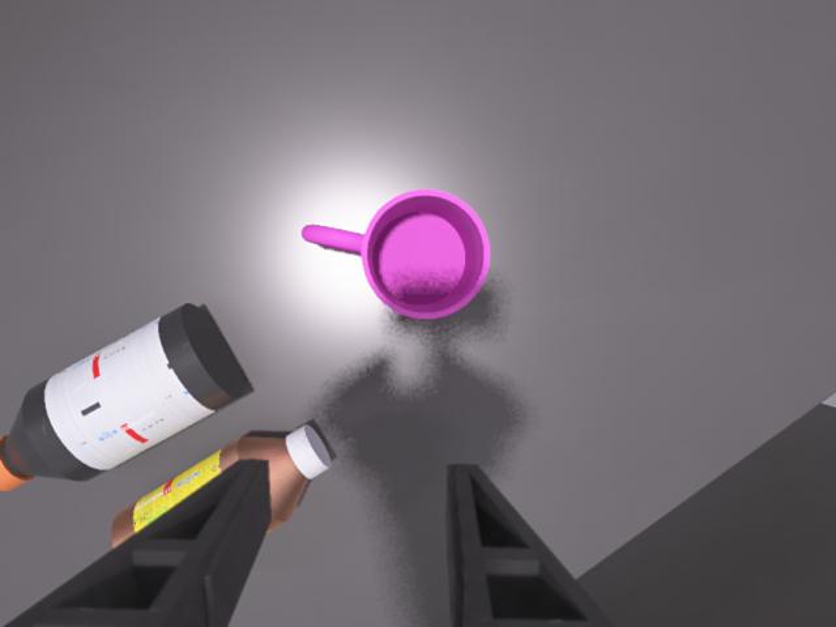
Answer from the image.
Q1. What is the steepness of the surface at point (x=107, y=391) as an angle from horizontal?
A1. 13 degrees

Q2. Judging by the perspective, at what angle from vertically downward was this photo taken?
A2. 4 degrees

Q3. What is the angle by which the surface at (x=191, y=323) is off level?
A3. 90 degrees

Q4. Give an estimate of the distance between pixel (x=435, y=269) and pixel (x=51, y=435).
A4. 23.8 cm

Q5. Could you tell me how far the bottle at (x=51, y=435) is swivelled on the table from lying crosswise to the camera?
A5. 29 degrees

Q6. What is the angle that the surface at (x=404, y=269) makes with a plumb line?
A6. 90 degrees

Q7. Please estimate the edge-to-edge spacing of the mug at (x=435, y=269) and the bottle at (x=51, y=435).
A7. 8.0 cm

